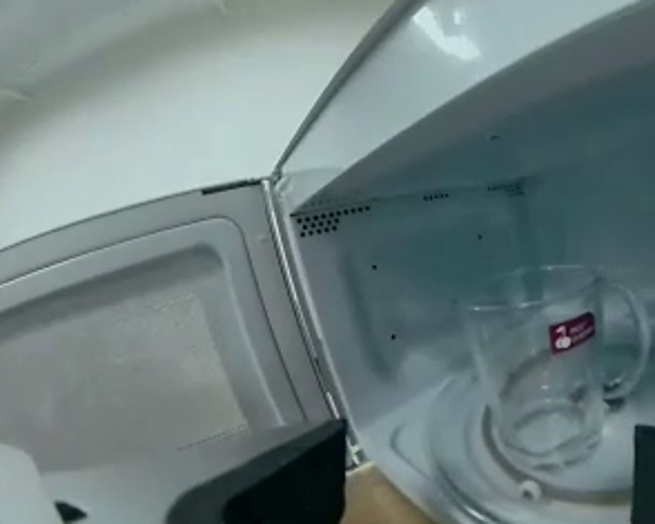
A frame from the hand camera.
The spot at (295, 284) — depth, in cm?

26 cm.

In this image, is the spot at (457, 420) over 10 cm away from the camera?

Yes.

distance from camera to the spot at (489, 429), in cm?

20 cm.

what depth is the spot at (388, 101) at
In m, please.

0.10 m.

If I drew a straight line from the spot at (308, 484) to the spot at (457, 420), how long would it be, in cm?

19 cm.

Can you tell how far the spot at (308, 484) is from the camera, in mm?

71 mm.

